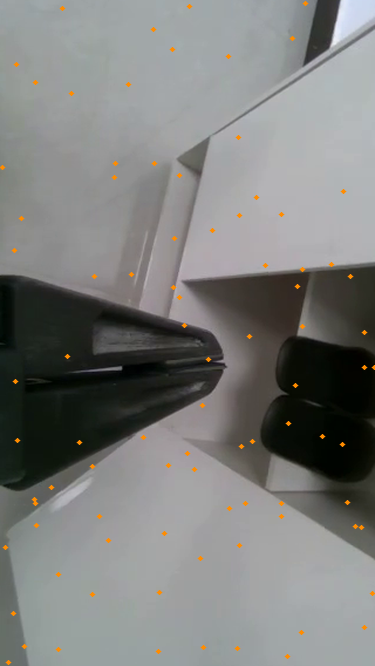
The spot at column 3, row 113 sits 23 inches from the camera.
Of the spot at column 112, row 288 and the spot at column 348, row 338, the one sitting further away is the spot at column 112, row 288.
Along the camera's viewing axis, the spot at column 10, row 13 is 23 inches out.
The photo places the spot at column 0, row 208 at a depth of 23 inches.
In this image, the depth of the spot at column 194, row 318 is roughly 25 inches.
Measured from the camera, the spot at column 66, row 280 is 25 inches away.
